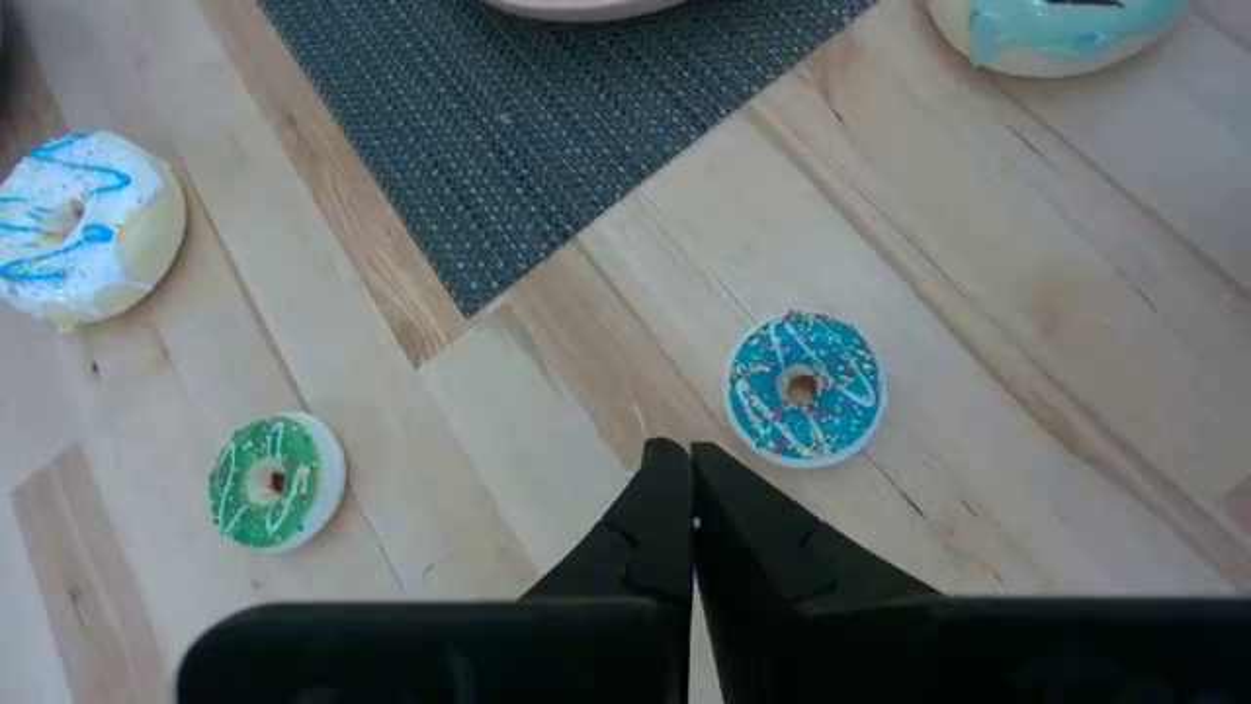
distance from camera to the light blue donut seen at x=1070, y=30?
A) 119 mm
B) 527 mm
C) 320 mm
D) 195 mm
D) 195 mm
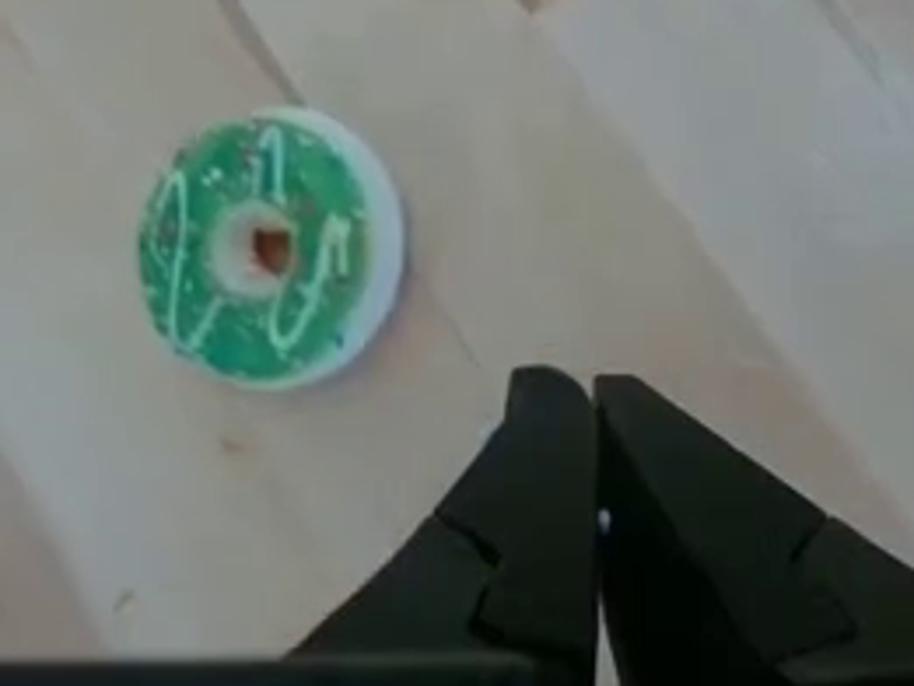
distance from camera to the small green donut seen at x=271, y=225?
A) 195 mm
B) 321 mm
A) 195 mm
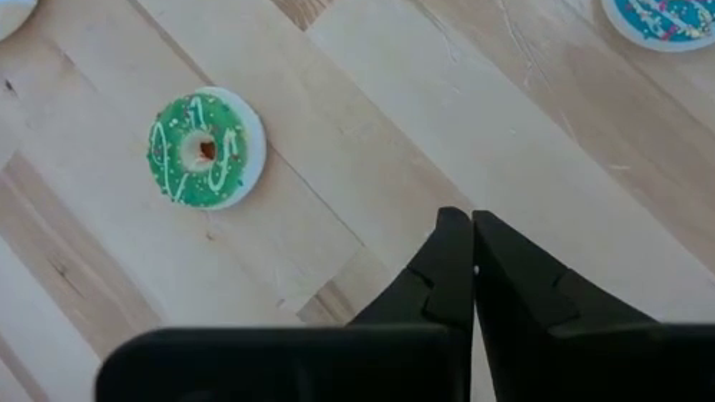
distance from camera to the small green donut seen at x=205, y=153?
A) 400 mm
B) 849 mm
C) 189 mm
C) 189 mm
